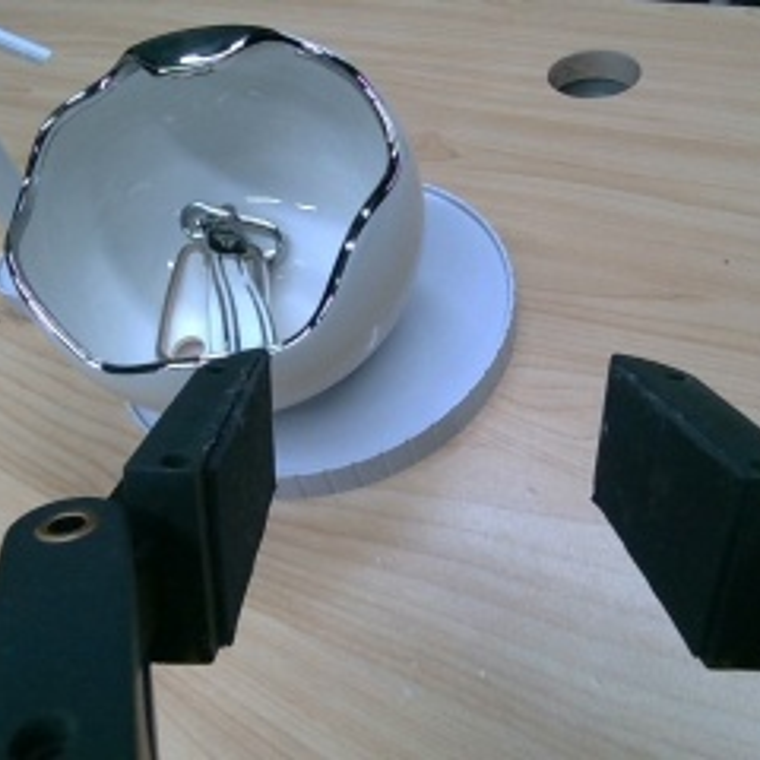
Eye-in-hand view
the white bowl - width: 12.3 cm
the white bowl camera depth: 26.9 cm
